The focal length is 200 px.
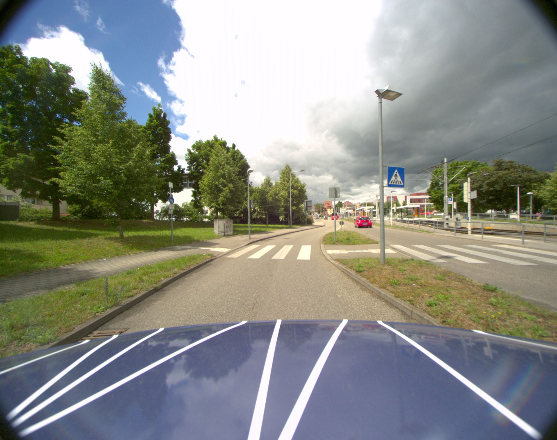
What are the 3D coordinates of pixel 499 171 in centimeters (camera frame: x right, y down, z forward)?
(3465, -804, 3083)

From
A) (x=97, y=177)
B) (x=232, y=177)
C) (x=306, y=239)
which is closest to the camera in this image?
(x=97, y=177)

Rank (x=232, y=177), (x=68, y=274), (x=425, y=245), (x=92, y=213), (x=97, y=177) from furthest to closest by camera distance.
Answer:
1. (x=92, y=213)
2. (x=232, y=177)
3. (x=425, y=245)
4. (x=97, y=177)
5. (x=68, y=274)

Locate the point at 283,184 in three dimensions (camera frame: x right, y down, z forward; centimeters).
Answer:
(67, -630, 3312)

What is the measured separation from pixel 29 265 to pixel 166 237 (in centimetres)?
637

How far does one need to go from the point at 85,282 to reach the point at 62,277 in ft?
3.88

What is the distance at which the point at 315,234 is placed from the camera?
19512mm

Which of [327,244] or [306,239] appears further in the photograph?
[306,239]

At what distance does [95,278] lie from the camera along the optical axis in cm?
549

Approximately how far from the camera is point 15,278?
5.30m

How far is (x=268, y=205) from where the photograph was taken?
24715mm

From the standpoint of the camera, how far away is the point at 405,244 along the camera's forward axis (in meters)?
11.3

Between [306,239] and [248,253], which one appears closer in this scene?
[248,253]

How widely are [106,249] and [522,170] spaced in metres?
47.3

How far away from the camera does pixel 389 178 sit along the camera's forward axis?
5388mm

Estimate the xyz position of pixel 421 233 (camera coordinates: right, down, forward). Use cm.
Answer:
(1141, 90, 1577)

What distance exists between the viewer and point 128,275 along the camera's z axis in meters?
5.61

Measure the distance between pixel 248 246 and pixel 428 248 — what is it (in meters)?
9.51

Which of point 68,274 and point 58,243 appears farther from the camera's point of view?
point 58,243

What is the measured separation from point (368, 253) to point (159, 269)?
816 cm

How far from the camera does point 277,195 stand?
2548 cm

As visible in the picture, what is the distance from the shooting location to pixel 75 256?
23.7 feet

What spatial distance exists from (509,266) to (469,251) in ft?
9.47
